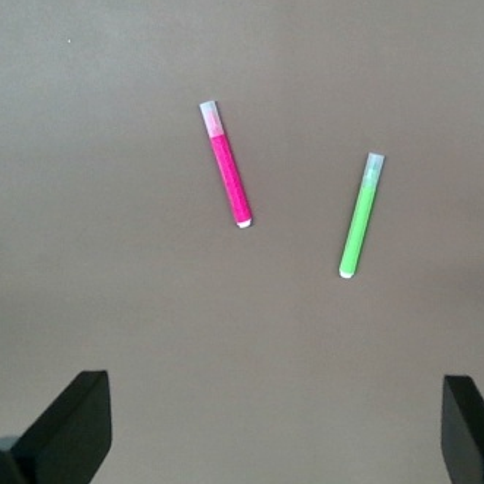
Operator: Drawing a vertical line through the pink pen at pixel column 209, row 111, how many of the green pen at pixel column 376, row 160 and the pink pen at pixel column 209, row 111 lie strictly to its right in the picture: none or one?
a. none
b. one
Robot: b
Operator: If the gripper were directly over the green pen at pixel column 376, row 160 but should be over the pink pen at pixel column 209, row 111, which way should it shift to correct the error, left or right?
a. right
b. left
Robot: b
